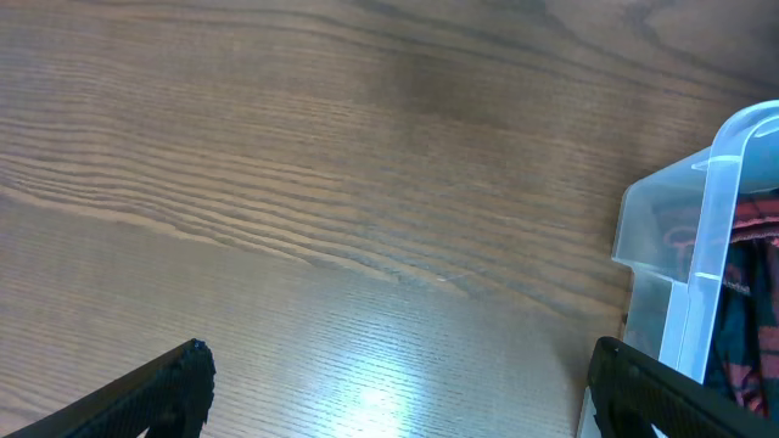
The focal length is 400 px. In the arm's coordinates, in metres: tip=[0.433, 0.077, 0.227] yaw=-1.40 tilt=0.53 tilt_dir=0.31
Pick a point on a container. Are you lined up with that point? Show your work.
Container: pixel (679, 201)
Where the gripper would land: (412, 279)
Offset right in the image ≈ 0.163 m
Offset up in the image ≈ 0.057 m
Image right, in the arm's axes = (cos(yaw), sin(yaw)) = (cos(-1.40), sin(-1.40)) = (0.170, -0.985)
Image up, in the arm's axes = (-sin(yaw), cos(yaw)) = (0.985, 0.170)
Move = offset right × image right + offset up × image up = 0.163 × (0.170, -0.985) + 0.057 × (0.985, 0.170) = (0.084, -0.151) m
New position = tip + move = (0.433, 0.077) + (0.084, -0.151) = (0.517, -0.074) m
Length of the move = √(0.084² + (-0.151)²) = 0.173 m
Lined up (within 0.02 m)? 0.173 ≥ 0.02, so no
